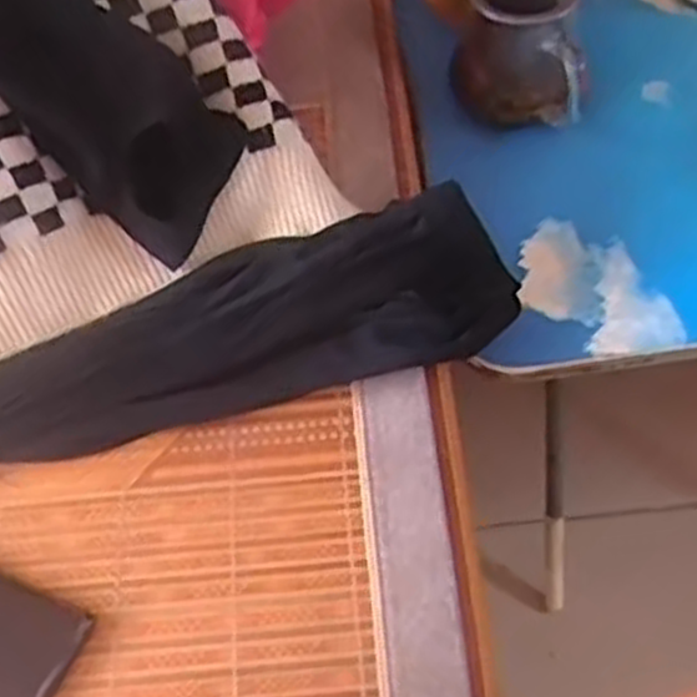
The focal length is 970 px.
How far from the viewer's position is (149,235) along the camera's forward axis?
1.802ft

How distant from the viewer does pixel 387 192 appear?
622 mm

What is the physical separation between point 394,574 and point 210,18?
0.321m

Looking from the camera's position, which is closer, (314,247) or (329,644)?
(329,644)

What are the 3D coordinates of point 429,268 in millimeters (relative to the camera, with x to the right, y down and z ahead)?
(47, -45, 553)

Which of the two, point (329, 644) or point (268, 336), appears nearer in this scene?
point (329, 644)

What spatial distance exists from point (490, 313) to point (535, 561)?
2.104ft

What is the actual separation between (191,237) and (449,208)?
5.80 inches

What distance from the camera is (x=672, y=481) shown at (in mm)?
1306

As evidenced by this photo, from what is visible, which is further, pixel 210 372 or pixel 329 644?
pixel 210 372

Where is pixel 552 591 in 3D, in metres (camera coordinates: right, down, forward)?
(0.234, 0.278, 1.081)

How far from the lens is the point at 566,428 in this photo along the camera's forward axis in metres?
1.166

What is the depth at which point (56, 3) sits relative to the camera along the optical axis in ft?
1.732

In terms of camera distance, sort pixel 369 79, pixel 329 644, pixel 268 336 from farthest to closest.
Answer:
pixel 369 79 > pixel 268 336 > pixel 329 644

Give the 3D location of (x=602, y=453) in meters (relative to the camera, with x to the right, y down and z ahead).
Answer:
(0.314, 0.130, 1.175)

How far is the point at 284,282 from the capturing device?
526 millimetres

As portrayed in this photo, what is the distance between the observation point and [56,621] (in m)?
0.456

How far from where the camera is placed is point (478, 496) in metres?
1.133

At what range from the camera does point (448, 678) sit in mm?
436

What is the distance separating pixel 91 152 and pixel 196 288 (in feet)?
0.300

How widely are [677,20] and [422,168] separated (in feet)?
0.871

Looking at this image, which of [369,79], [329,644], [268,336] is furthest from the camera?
[369,79]

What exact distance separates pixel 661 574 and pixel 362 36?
0.825 metres
